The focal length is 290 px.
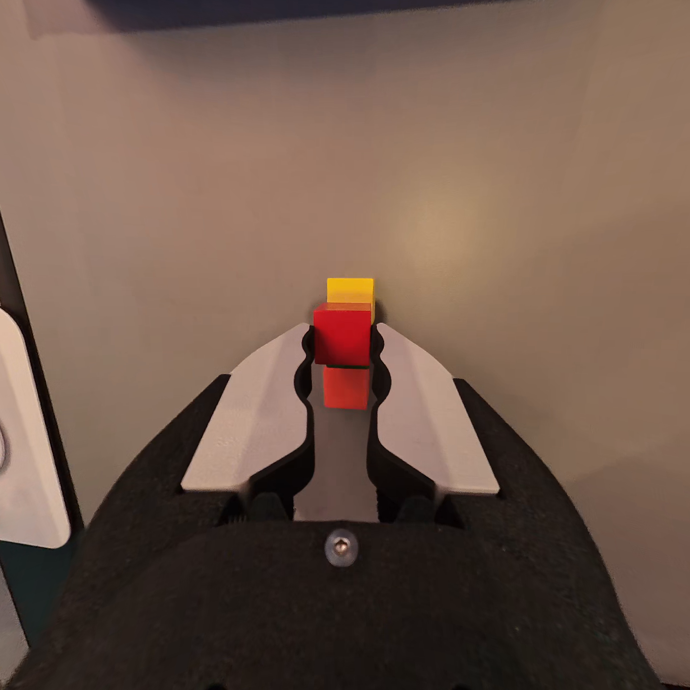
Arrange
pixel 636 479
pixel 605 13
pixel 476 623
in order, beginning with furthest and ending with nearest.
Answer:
pixel 636 479, pixel 605 13, pixel 476 623

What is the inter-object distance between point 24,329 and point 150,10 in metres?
0.24

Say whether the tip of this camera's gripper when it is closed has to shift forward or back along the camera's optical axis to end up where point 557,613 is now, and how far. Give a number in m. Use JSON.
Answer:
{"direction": "back", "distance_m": 0.102}

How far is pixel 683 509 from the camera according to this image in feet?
0.57

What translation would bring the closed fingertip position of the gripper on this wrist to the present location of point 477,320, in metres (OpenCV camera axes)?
(0.080, -0.007, 0.028)

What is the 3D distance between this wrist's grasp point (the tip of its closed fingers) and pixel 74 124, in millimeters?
222

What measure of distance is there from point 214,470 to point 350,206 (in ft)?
0.51

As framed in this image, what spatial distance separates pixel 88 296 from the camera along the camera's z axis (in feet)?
0.69

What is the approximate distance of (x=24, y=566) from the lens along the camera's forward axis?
0.944 feet

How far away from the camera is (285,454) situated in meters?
0.07

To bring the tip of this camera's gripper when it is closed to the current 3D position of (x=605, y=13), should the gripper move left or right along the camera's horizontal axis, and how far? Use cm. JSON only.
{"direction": "right", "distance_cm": 12.2}

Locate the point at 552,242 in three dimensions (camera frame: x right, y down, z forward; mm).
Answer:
(113, -56, 158)

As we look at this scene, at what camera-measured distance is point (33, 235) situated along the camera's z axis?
0.680 feet

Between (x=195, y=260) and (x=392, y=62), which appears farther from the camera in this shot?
(x=195, y=260)

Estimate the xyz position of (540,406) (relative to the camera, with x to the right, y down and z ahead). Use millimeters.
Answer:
(119, 38, 177)

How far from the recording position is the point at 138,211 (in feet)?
0.63

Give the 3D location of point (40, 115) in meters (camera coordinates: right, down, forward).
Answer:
(-0.197, -0.149, 0.188)

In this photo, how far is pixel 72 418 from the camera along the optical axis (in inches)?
9.35

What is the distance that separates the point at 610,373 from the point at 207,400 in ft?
0.69

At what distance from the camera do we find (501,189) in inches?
6.15

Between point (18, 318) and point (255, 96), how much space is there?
0.24m

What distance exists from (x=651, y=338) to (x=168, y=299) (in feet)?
0.97

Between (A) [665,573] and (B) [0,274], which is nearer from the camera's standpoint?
(A) [665,573]

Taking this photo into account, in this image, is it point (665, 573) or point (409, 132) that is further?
point (665, 573)

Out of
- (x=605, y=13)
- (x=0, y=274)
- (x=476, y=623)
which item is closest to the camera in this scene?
(x=476, y=623)

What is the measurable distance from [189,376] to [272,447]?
0.560 ft

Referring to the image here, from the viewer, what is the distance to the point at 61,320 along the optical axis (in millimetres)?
219
